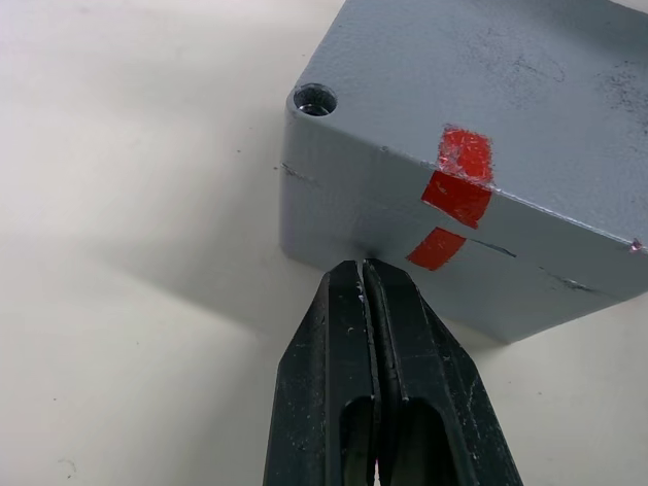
Which would the camera see as farther away: the spot at pixel <411, 99> or the spot at pixel <260, 307>? Return JSON. -> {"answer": "spot at pixel <260, 307>"}
Checking: how far is the lid at <506, 76> from the spot at pixel <95, 276>? (Unit: millimeters) Return JSON. -> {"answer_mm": 109}
How far are the spot at pixel <431, 273> and the spot at pixel <518, 180> from each other? (Unit: millimeters) Return JSON. -> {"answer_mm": 31}
So how far away from us is the spot at pixel <95, 276> in this picture? (Unit: millimeters) Return JSON. -> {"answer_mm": 106}
Please tell me whether the spot at pixel <518, 180> or the spot at pixel <290, 204> is farther from the camera. Return JSON. -> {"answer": "spot at pixel <290, 204>"}
From this vantage point, how far off is the lid at <506, 76>? (Unit: millimeters) Return JSON. -> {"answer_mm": 80}
What's the depth of the spot at pixel <431, 273> in this frame? (Unit: millimeters) Return JSON. -> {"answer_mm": 92}
